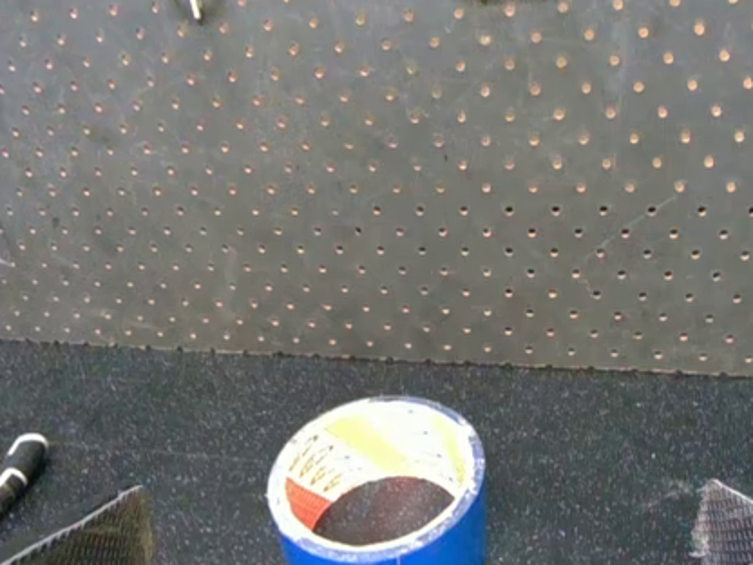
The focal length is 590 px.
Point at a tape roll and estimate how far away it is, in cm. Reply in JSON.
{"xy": [377, 473], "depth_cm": 30.3}
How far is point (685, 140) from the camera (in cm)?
30.3
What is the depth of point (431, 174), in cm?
33.6
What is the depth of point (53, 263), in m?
0.412
